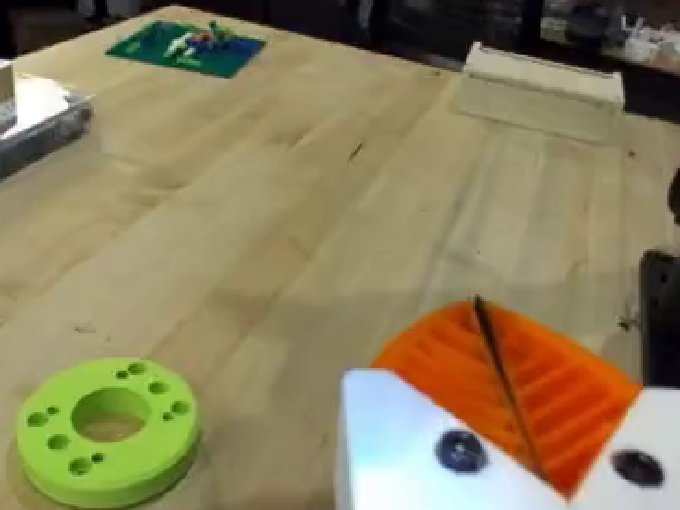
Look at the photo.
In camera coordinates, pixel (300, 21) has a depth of 203 centimeters.
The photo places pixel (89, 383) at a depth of 34 centimeters.
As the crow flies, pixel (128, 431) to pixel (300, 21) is 187 centimeters.
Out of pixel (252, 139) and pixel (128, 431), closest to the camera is pixel (128, 431).
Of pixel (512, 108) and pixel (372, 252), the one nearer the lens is pixel (372, 252).
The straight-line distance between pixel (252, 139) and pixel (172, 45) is 27 centimeters.
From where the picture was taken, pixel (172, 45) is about 85 centimeters away.
